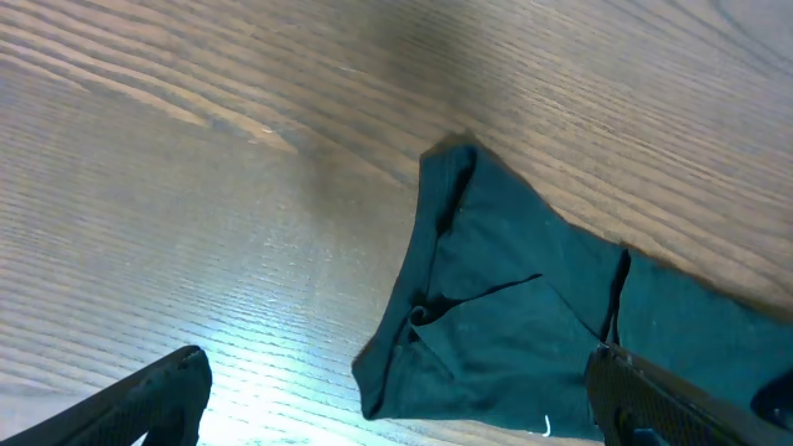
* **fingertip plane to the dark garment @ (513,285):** 0.177 m
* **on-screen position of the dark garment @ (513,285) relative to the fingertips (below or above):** above
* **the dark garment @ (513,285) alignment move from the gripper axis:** 0.084 m right and 0.100 m down
